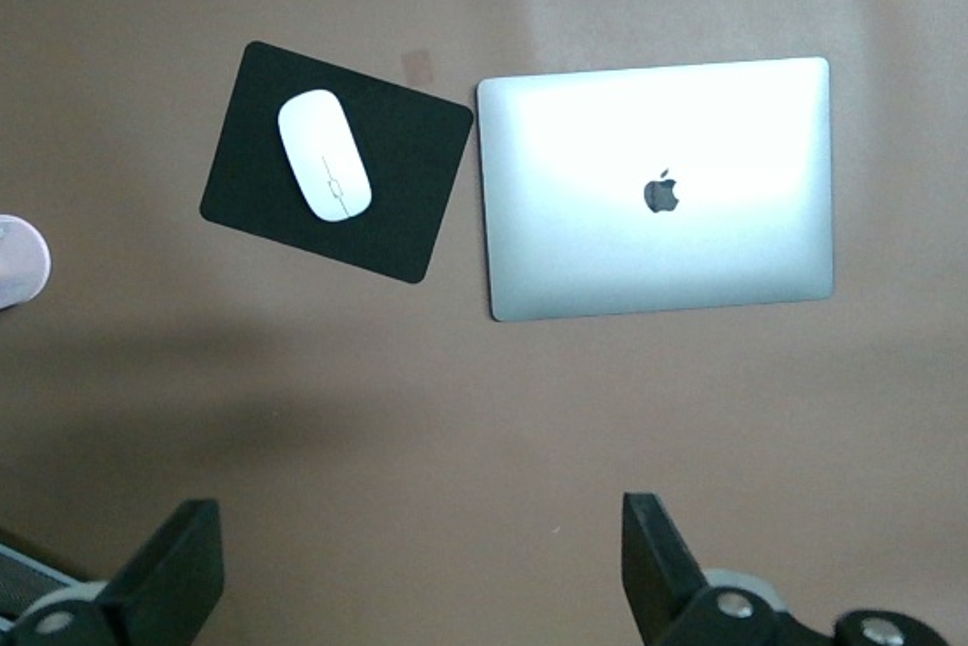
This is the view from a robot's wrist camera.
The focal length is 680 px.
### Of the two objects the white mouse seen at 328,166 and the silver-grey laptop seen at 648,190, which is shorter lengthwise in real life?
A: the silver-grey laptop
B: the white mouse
B: the white mouse

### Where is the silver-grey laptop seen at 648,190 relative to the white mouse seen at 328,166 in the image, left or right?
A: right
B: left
A: right

